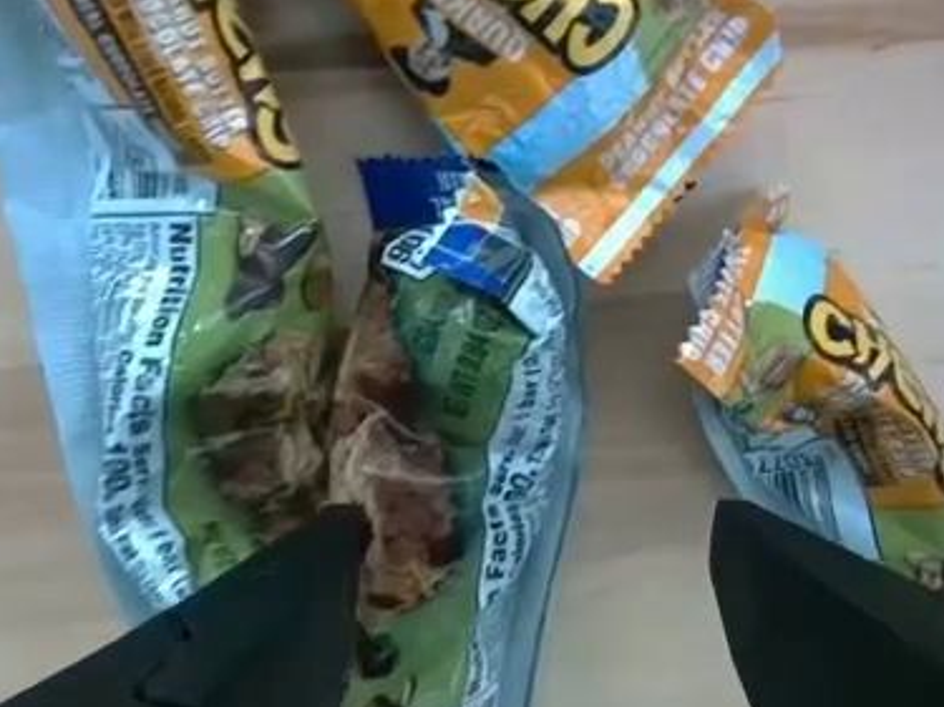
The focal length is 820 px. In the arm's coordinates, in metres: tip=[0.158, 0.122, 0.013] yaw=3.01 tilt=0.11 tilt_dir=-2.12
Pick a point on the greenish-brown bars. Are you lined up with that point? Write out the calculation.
Greenish-brown bars: at (429, 436)
Spot straight below the gripper: (551, 530)
Offset right in the image ≈ -0.017 m
Offset up in the image ≈ 0.015 m
Image right, in the arm's axes = (cos(yaw), sin(yaw)) = (cos(3.01), sin(3.01)) = (-0.991, 0.131)
Image up, in the arm's axes = (-sin(yaw), cos(yaw)) = (-0.131, -0.991)
Move = offset right × image right + offset up × image up = -0.017 × (-0.991, 0.131) + 0.015 × (-0.131, -0.991) = (0.015, -0.017) m
Target = tip + move = (0.158, 0.122) + (0.015, -0.017) = (0.173, 0.105) m
Length of the move = √(0.015² + (-0.017)²) = 0.023 m
Lined up (within 0.02 m)? 0.023 ≥ 0.02, so no
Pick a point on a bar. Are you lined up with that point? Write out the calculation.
Bar: at (454, 499)
Spot straight below the gripper: (551, 530)
Offset right in the image ≈ -0.014 m
Offset up in the image ≈ 0.006 m
Image right, in the arm's axes = (cos(yaw), sin(yaw)) = (cos(3.01), sin(3.01)) = (-0.991, 0.131)
Image up, in the arm's axes = (-sin(yaw), cos(yaw)) = (-0.131, -0.991)
Move = offset right × image right + offset up × image up = -0.014 × (-0.991, 0.131) + 0.006 × (-0.131, -0.991) = (0.013, -0.008) m
Target = tip + move = (0.158, 0.122) + (0.013, -0.008) = (0.171, 0.114) m
Length of the move = √(0.013² + (-0.008)²) = 0.015 m
Lined up (within 0.02 m)? 0.015 < 0.02, so yes
